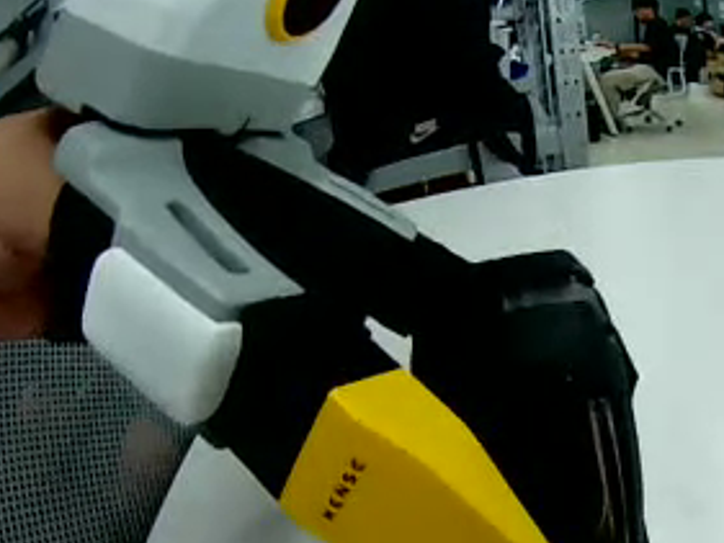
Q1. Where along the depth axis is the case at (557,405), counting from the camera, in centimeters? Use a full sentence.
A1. From the viewpoint of this photo, the case at (557,405) is 9.0 centimeters away.

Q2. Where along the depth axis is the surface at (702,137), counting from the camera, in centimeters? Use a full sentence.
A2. From the viewpoint of this photo, the surface at (702,137) is 334.7 centimeters away.

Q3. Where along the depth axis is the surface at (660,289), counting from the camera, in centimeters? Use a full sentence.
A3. From the viewpoint of this photo, the surface at (660,289) is 25.2 centimeters away.

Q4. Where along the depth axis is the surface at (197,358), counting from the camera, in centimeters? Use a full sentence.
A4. From the viewpoint of this photo, the surface at (197,358) is 8.5 centimeters away.

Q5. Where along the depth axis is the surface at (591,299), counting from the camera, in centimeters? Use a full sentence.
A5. From the viewpoint of this photo, the surface at (591,299) is 10.2 centimeters away.

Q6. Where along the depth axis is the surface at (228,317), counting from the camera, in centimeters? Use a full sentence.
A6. From the viewpoint of this photo, the surface at (228,317) is 8.8 centimeters away.

